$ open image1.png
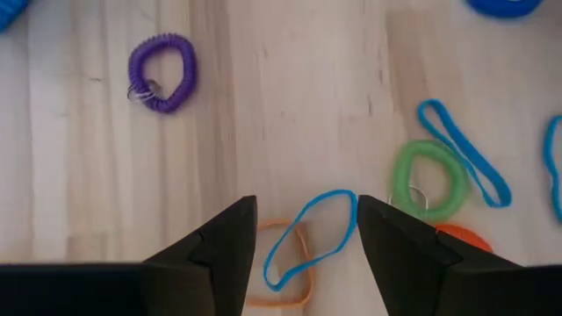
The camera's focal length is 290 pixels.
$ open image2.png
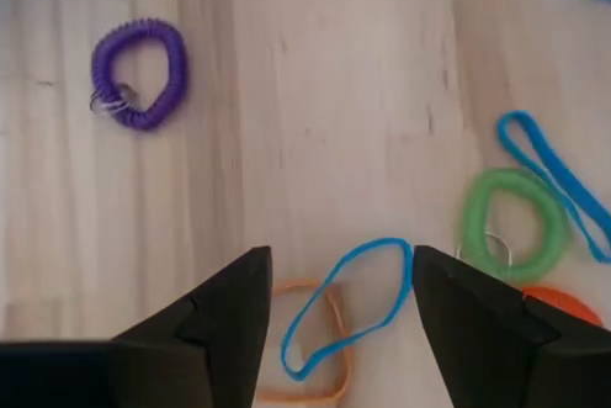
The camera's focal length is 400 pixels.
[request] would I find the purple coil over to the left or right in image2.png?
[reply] left
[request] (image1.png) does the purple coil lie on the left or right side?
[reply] left
